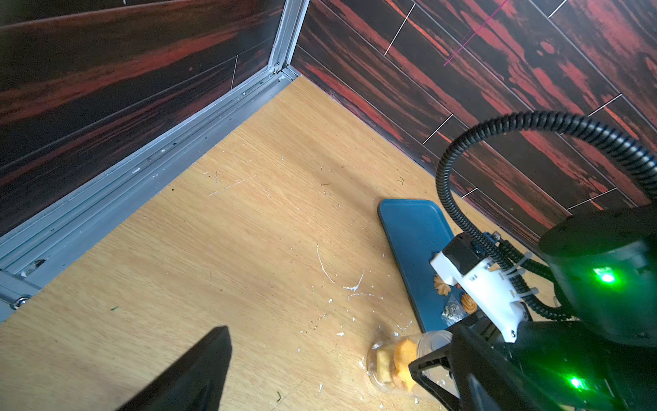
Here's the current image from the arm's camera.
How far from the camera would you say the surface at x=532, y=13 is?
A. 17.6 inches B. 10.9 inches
A. 17.6 inches
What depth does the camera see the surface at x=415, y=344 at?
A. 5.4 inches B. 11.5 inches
B. 11.5 inches
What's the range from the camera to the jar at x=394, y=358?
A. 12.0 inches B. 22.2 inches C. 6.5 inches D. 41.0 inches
A. 12.0 inches
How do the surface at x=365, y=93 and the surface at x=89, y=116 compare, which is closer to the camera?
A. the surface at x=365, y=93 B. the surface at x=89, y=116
B. the surface at x=89, y=116
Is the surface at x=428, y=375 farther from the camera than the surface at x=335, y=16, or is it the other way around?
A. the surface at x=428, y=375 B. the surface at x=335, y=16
B. the surface at x=335, y=16
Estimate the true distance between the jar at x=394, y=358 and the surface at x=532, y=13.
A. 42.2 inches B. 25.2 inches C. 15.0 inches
B. 25.2 inches
